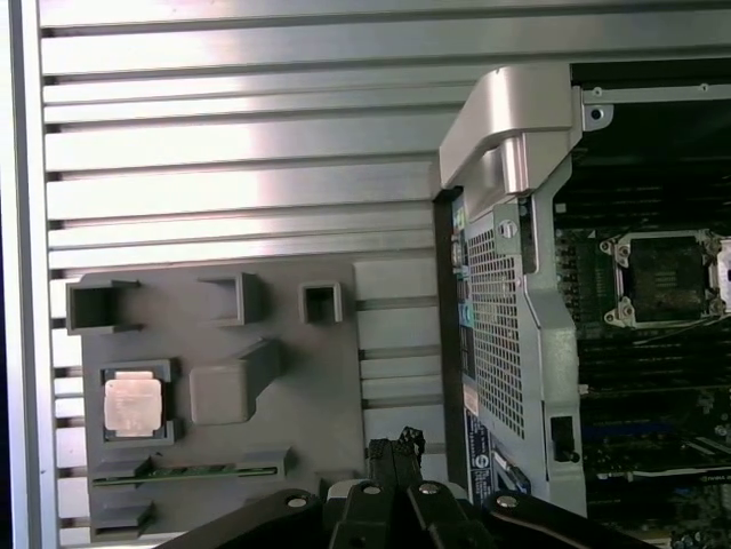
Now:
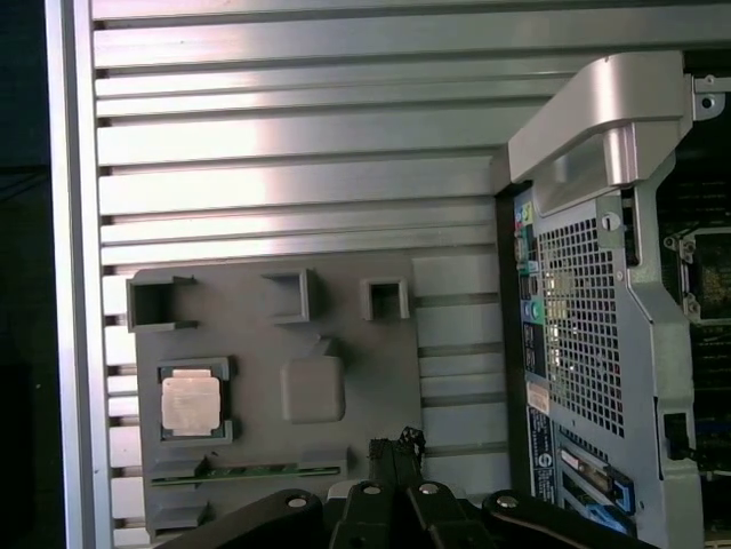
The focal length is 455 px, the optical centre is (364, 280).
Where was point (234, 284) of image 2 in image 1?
[178, 287]
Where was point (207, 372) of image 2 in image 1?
[149, 374]
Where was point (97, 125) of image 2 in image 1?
[45, 131]
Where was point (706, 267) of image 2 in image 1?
[641, 270]
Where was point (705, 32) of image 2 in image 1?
[643, 40]
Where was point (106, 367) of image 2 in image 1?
[53, 369]
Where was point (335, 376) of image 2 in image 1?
[241, 380]
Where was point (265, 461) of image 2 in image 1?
[208, 461]
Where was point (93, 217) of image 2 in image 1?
[40, 222]
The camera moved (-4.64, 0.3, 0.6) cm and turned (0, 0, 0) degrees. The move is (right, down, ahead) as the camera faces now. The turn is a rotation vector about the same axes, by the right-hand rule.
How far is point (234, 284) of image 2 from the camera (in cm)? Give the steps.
In image 1: (178, 287)
Lens distortion: small
Without the rotation = (178, 287) rotated by (0, 0, 0) degrees = (178, 287)
Shift in x = 178 - 234 = -56 px
Pixels from centre = 178 - 364 = -186 px
Depth = (focal length * move right - pixels from centre * move ahead) / shift = (455 * (-4.64) - (-186) * 0.6) / (-56) = (-2111.2 - (-111.6)) / (-56) = -1999.6 / (-56) = 35.7 cm
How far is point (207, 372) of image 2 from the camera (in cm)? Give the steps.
In image 1: (149, 374)
Lens distortion: small
Without the rotation = (149, 374) rotated by (0, 0, 0) degrees = (149, 374)
Shift in x = 149 - 207 = -58 px
Pixels from centre = 149 - 364 = -215 px
Depth = (focal length * move right - pixels from centre * move ahead) / shift = (455 * (-4.64) - (-215) * 0.6) / (-58) = (-2111.2 - (-129)) / (-58) = -1982.2 / (-58) = 34.2 cm
